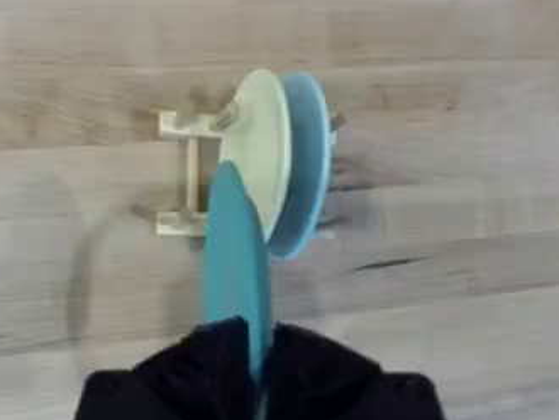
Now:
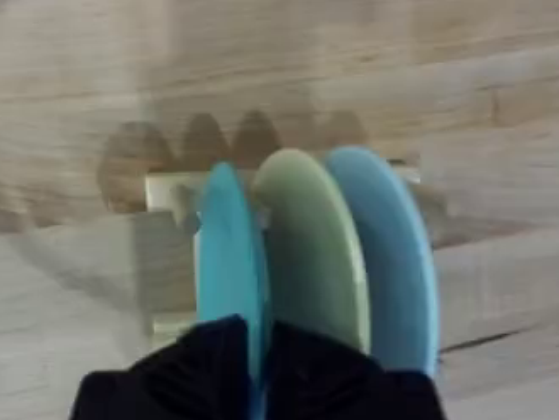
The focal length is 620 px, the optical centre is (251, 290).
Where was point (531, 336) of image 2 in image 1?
[426, 264]
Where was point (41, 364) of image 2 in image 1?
[76, 242]
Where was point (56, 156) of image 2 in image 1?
[103, 100]
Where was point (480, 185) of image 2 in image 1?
[379, 149]
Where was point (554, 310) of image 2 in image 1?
[441, 246]
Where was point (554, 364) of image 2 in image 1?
[447, 289]
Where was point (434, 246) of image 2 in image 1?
[351, 187]
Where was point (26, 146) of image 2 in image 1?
[85, 92]
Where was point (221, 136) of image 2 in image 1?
[207, 98]
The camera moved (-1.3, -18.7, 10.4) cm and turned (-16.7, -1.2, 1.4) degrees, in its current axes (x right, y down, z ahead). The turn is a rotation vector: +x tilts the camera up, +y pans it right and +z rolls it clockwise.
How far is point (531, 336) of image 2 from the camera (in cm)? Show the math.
In image 1: (426, 264)
Lens distortion: small
Without the rotation = (426, 264) rotated by (16.7, 1.2, -1.4) degrees = (448, 70)
Disparity in y = 70 - 336 = -266 px
Pixels from centre = 70 - 290 = -220 px
Depth = (focal length · move down - pixels from centre · move ahead) / disparity = (620 · (-18.7) - (-220) · 10.4) / (-266) = (-11594 - (-2288)) / (-266) = -9306 / (-266) = 35.0 cm
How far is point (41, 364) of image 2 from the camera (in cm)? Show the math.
In image 1: (76, 242)
Lens distortion: small
Without the rotation = (76, 242) rotated by (16.7, 1.2, -1.4) degrees = (75, 56)
Disparity in y = 56 - 364 = -308 px
Pixels from centre = 56 - 290 = -234 px
Depth = (focal length · move down - pixels from centre · move ahead) / disparity = (620 · (-18.7) - (-234) · 10.4) / (-308) = (-11594 - (-2433.6)) / (-308) = -9160.4 / (-308) = 29.7 cm
